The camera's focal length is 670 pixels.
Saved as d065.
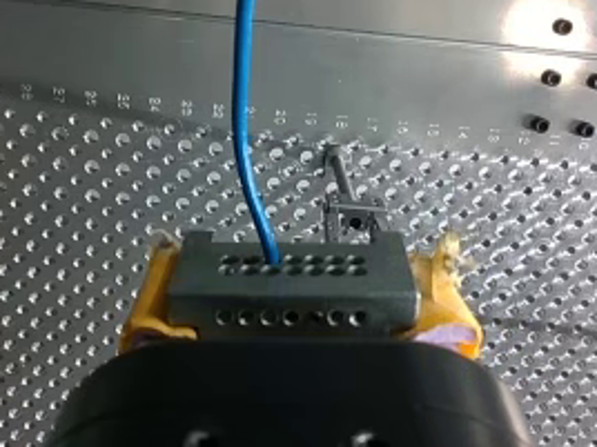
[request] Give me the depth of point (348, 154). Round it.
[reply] 47 cm
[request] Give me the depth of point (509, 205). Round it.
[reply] 48 cm
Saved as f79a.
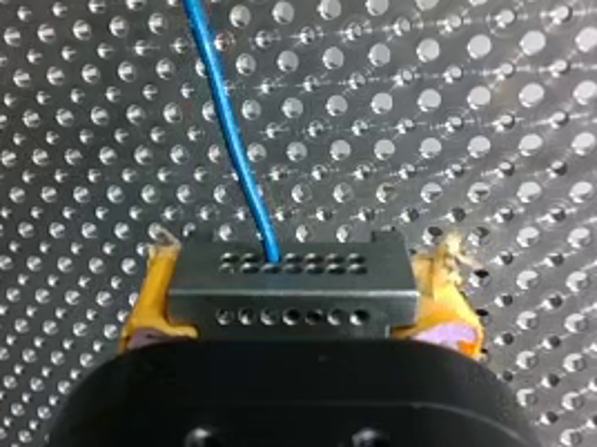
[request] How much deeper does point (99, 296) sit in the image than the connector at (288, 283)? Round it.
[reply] 26 cm
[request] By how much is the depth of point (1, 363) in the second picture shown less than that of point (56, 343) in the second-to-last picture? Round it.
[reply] 11 cm
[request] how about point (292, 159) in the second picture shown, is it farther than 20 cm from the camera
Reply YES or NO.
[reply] YES
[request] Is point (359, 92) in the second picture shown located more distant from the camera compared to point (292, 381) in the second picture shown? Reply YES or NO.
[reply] YES
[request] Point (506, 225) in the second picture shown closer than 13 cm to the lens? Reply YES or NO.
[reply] NO
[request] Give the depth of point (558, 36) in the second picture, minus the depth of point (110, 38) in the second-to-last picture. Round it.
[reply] -18 cm
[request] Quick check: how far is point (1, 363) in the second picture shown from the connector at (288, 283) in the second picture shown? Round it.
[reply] 36 cm
